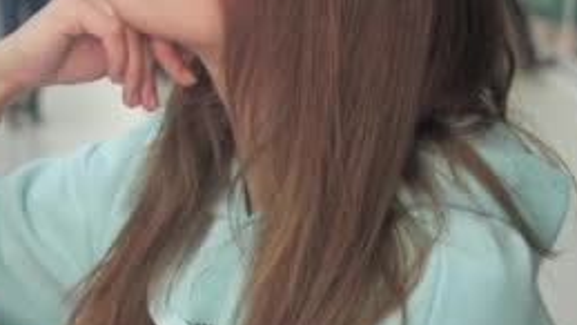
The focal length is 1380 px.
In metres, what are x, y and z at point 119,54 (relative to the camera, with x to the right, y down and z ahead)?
(-0.15, -0.09, 1.20)

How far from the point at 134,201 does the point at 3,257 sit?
19cm

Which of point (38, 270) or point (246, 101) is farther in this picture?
point (38, 270)

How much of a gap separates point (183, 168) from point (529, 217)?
0.99ft

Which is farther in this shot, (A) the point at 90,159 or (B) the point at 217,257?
(A) the point at 90,159

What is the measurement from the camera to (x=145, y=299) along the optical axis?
45.1 inches

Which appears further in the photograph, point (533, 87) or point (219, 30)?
point (533, 87)

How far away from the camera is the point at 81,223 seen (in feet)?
4.40

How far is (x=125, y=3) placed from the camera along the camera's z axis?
111cm

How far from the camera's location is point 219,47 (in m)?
1.08

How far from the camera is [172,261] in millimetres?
1138

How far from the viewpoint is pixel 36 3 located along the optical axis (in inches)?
270

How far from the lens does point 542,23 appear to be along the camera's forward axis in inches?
402

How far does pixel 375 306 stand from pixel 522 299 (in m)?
0.10

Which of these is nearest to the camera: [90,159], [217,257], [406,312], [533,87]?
[406,312]

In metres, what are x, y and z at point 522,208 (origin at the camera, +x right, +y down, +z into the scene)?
(0.17, 0.03, 1.05)

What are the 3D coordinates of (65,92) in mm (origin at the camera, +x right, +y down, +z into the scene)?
(-1276, -402, 7836)

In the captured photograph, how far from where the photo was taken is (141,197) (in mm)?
1212

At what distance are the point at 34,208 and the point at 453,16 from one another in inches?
21.0

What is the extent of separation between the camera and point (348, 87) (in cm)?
99

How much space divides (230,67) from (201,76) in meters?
0.21

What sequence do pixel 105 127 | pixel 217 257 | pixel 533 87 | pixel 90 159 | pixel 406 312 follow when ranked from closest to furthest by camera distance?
1. pixel 406 312
2. pixel 217 257
3. pixel 90 159
4. pixel 105 127
5. pixel 533 87

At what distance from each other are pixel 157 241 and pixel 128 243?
0.03 m
